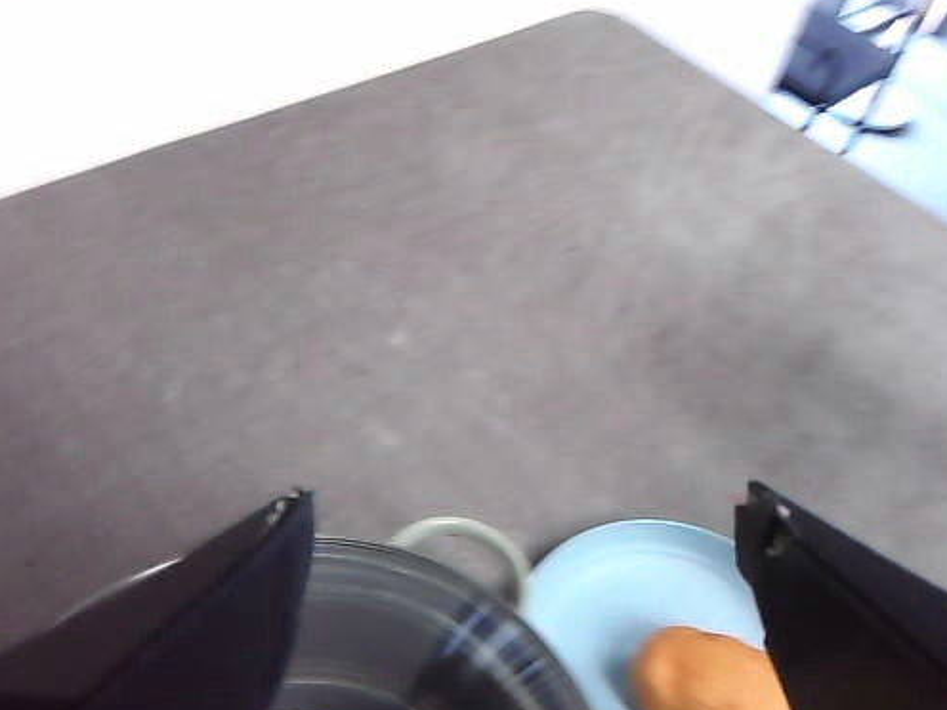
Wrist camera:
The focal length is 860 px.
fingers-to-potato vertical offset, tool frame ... down by 252 mm
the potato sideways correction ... right by 95 mm
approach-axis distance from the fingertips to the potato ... 238 mm
